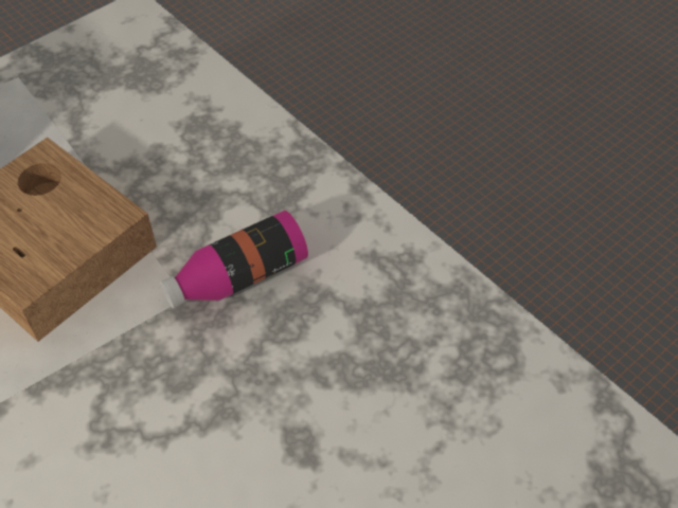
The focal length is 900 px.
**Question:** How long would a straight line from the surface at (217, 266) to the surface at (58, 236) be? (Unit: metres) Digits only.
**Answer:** 0.168

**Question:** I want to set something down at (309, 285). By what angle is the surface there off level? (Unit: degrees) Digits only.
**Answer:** 0

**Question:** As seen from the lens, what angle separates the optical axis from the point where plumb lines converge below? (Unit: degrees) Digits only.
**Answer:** 37

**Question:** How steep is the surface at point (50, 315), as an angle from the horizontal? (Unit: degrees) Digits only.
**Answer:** 90

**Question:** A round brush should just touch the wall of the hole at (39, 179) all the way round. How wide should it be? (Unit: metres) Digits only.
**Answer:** 0.046

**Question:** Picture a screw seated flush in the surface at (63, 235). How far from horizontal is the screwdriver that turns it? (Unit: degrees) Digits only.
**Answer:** 90

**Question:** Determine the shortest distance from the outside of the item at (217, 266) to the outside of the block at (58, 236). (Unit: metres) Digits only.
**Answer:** 0.058

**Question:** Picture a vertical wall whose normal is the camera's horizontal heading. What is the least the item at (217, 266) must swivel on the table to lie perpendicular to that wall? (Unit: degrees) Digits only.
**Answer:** 58

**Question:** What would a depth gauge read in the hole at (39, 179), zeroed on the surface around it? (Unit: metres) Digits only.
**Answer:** 0.031

